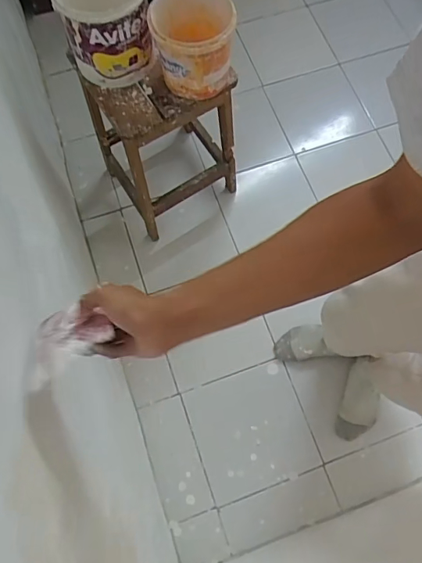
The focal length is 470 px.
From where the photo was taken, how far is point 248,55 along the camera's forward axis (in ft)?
4.483

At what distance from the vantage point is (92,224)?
1426 mm

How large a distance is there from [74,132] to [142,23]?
680 millimetres

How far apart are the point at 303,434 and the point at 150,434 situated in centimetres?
40.6

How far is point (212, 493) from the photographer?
1.230 metres

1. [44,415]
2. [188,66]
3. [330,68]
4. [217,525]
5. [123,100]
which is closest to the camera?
[44,415]

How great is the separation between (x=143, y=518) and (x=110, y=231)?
780mm

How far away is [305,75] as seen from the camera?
1.564m

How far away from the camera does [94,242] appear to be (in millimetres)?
1413

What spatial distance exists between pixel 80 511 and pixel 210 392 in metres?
0.728

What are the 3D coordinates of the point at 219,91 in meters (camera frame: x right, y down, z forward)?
(0.019, -0.406, 0.984)

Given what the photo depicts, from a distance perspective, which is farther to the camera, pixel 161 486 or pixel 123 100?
pixel 161 486

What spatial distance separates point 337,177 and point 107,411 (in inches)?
41.37

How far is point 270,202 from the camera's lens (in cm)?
156.8

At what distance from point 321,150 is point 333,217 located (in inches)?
45.52

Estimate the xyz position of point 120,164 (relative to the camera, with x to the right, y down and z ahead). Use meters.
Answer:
(-0.264, -0.343, 1.366)

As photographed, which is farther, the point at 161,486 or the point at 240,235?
the point at 240,235

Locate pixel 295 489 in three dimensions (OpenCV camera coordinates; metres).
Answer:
(0.218, 0.533, 1.225)

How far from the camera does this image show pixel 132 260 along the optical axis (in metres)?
1.393

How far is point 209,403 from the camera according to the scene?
4.236 feet

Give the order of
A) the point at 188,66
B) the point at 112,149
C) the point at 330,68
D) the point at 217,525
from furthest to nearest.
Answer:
the point at 330,68
the point at 112,149
the point at 217,525
the point at 188,66

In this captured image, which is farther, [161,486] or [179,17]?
[161,486]

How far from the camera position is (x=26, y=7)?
159.7cm
